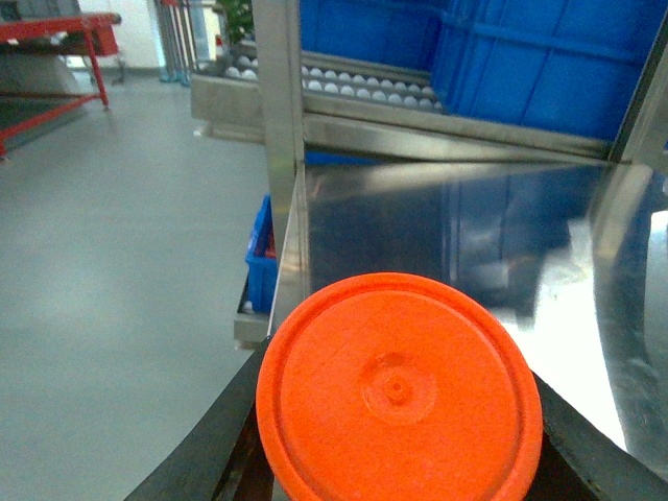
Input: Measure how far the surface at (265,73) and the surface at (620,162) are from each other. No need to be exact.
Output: 63 cm
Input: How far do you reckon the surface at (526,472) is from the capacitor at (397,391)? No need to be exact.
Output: 2 cm
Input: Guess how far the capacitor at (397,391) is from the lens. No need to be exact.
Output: 7 cm
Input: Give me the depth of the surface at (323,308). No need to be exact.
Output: 7 cm
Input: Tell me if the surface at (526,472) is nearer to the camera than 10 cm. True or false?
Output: True
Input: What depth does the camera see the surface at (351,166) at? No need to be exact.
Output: 71 cm
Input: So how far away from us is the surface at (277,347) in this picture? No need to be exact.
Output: 7 cm
